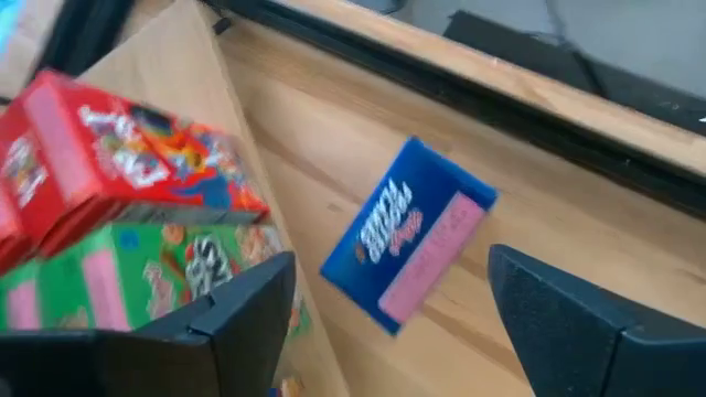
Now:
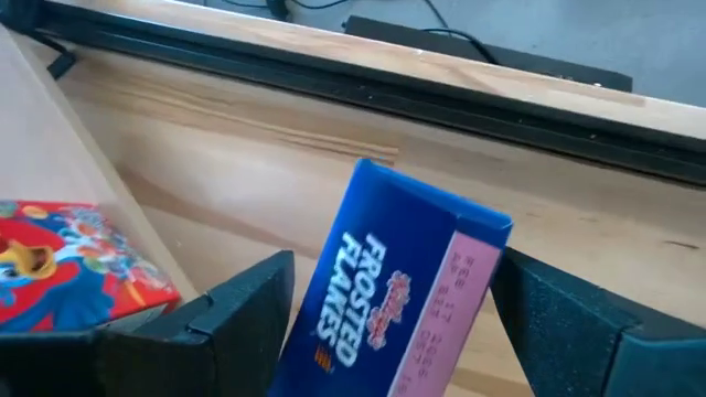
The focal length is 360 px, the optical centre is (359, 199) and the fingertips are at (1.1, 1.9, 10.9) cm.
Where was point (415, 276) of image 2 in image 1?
[426, 214]
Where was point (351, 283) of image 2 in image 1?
[386, 211]
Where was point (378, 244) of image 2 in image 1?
[408, 189]
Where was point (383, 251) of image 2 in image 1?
[410, 196]
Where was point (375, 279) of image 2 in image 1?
[402, 212]
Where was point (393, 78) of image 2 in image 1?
[464, 80]
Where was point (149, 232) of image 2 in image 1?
[257, 161]
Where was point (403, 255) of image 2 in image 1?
[422, 200]
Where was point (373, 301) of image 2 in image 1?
[397, 225]
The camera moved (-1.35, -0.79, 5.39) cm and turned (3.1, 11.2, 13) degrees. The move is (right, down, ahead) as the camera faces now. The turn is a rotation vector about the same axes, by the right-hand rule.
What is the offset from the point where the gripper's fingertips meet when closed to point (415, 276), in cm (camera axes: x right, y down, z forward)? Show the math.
Match in image 1: (426, 214)
Lens distortion: small
Corrected for the turn = (426, 214) rotated by (-3.1, -11.2, -13) degrees = (359, 226)
Parallax in x = 359 - 415 = -56 px
Pixels from centre = 359 - 359 = 0 px
Depth = (focal length * move right - pixels from centre * move ahead) / parallax = (360 * (-1.35) - 0 * 5.39) / (-56) = (-486 - 0) / (-56) = -486 / (-56) = 8.7 cm
Right of the camera = (x - centre x) * depth / focal length = (415 - 359) * 8.7 / 360 = 1.4 cm
Down from the camera = (y - centre y) * depth / focal length = (276 - 199) * 8.7 / 360 = 1.9 cm
Offset = (right, down, depth) - fingertips = (1.4, 1.9, 8.7) - (1.1, 1.9, 10.9) = (0.3, 0.0, -2.2) cm
If I closed now, would that point be between the fingertips? yes
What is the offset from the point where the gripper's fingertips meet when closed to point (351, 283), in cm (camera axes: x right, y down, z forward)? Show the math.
Match in image 1: (386, 211)
Lens distortion: small
Corrected for the turn = (386, 211) rotated by (-3.1, -11.2, -13) degrees = (320, 232)
Parallax in y = 232 - 283 = -51 px
Pixels from centre = 232 - 199 = 33 px
Depth = (focal length * move down - pixels from centre * move ahead) / parallax = (360 * (-0.79) - 33 * 5.39) / (-51) = (-284.4 - 177.87) / (-51) = -462.27 / (-51) = 9.1 cm
Right of the camera = (x - centre x) * depth / focal length = (351 - 359) * 9.1 / 360 = -0.2 cm
Down from the camera = (y - centre y) * depth / focal length = (283 - 199) * 9.1 / 360 = 2.1 cm
Offset = (right, down, depth) - fingertips = (-0.2, 2.1, 9.1) - (1.1, 1.9, 10.9) = (-1.3, 0.2, -1.8) cm
If I closed now, would that point be between the fingertips? yes
